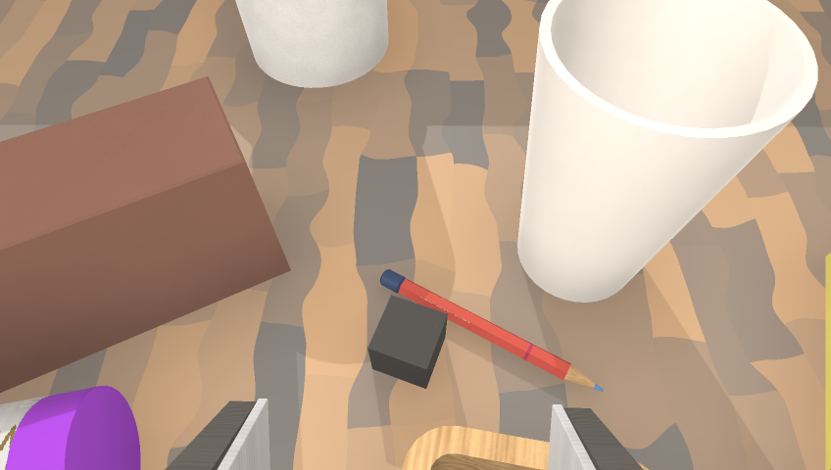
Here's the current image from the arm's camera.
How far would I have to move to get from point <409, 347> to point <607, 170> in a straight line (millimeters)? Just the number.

88

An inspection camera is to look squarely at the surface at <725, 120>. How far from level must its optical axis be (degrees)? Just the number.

6

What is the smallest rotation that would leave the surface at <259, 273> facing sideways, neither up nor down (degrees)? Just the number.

0

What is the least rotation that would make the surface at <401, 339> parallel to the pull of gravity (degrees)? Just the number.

90

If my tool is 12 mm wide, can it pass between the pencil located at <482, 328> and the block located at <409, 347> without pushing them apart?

no

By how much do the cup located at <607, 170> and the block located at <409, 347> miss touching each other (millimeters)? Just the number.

42

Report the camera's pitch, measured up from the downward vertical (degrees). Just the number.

33

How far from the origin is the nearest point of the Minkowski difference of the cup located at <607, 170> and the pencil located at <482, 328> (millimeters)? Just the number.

25

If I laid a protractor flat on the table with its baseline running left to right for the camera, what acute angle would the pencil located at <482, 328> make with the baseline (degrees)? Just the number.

30

